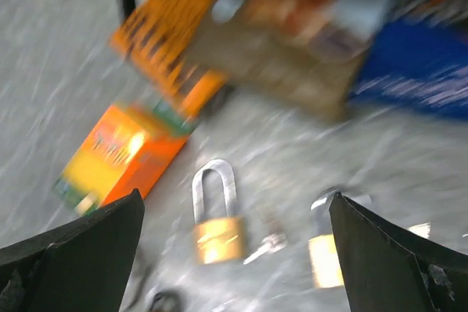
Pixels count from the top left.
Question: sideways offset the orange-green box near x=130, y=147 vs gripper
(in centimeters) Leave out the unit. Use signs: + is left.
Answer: 12.4

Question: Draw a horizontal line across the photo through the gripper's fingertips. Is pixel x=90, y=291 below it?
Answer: yes

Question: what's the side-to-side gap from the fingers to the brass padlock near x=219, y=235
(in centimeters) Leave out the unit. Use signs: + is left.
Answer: 2.7

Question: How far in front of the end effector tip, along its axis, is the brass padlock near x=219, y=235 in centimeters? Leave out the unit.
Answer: 9.3

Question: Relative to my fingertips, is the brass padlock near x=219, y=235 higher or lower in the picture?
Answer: lower

